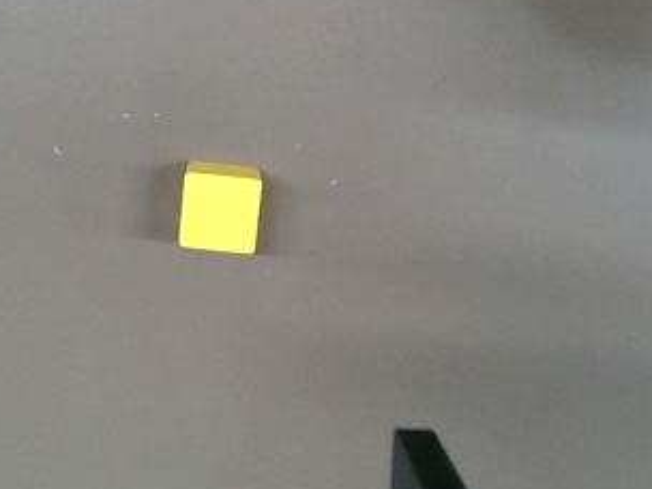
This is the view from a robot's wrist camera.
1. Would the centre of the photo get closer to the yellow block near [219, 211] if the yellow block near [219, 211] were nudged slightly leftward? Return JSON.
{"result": "no"}
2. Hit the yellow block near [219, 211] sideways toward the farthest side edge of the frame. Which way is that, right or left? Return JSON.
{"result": "right"}
